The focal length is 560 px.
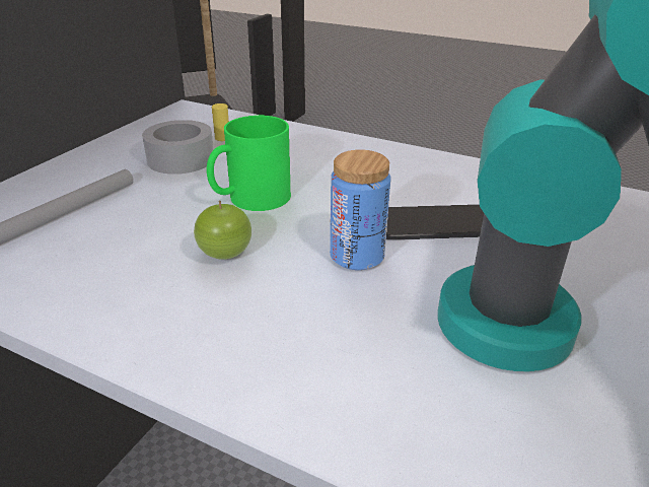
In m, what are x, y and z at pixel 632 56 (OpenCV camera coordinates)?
(0.207, -0.126, 0.375)

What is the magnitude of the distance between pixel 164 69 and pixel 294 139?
32.7 centimetres

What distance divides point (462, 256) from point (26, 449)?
88.6 cm

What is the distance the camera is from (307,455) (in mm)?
457

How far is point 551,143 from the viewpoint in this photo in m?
0.420

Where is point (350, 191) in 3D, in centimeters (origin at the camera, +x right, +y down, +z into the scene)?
(2.8, -5.7, 61.0)

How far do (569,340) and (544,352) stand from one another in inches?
1.19

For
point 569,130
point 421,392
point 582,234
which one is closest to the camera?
point 569,130

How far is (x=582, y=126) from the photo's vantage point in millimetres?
415

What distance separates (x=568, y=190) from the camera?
0.435 meters

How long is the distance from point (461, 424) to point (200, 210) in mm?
471

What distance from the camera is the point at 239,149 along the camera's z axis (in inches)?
29.24

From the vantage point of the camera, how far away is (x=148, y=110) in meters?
1.101

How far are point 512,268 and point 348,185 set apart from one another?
0.198m

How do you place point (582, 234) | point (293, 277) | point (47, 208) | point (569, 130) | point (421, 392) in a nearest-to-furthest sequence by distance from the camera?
point (569, 130), point (582, 234), point (421, 392), point (293, 277), point (47, 208)

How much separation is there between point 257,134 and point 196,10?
133.4 cm

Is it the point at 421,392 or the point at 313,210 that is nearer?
the point at 421,392

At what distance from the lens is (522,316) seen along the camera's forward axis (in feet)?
1.739

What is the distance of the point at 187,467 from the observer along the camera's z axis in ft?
4.259

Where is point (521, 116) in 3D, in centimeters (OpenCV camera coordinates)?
(15.9, -10.2, 44.9)

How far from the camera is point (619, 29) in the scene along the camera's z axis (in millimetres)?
369
